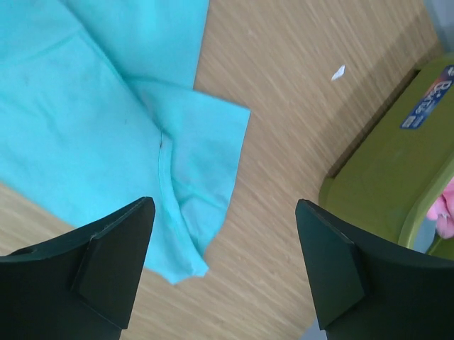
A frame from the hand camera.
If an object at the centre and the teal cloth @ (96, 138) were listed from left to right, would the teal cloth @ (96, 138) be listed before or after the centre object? before
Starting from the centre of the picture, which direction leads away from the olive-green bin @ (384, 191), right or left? left
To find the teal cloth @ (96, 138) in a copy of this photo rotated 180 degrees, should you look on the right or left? right
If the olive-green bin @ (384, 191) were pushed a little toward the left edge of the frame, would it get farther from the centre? no
